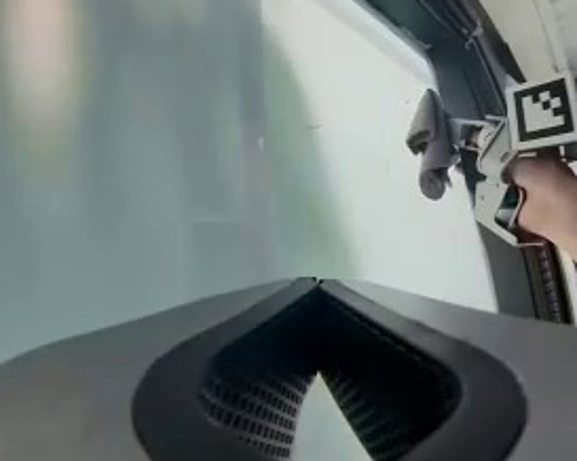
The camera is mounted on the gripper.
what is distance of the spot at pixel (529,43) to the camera 165 cm
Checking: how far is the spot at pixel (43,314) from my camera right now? 12 cm
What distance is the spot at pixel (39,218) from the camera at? 12 cm
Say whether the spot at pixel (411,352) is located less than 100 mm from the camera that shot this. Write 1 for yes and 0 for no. 1
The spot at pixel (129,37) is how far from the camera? 15 cm
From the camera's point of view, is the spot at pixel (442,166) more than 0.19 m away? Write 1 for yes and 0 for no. 1
